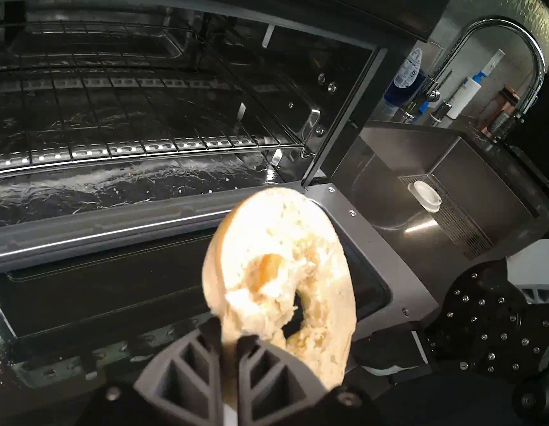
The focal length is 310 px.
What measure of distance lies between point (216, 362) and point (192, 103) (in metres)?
0.392

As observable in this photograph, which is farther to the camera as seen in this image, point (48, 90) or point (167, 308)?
point (48, 90)

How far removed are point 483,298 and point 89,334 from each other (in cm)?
27.6

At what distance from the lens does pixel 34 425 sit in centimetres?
12.3

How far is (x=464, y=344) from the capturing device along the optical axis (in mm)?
200

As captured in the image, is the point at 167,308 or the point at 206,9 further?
the point at 167,308

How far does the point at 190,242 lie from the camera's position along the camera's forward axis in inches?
11.33

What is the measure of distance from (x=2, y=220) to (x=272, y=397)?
254 mm

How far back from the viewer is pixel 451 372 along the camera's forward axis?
19.6cm

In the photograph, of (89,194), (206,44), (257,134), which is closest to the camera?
(89,194)

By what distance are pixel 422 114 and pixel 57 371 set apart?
114.4 centimetres

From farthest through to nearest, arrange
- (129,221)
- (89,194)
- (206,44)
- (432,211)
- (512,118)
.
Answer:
1. (512,118)
2. (432,211)
3. (206,44)
4. (89,194)
5. (129,221)

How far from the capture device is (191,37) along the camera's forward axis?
1.507 ft

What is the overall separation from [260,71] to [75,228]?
0.940ft

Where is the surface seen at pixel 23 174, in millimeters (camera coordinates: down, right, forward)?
(-37, -212, 226)

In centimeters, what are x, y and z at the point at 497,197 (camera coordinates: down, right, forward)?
(-6.6, 80.1, 109.2)

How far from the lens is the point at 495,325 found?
18.9cm

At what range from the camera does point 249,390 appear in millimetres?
83

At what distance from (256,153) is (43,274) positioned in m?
0.278

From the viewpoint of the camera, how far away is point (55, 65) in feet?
1.164

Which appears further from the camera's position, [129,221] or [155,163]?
[155,163]

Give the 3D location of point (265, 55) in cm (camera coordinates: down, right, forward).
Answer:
(-18.9, -0.9, 37.4)

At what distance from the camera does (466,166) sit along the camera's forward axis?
3.827 feet
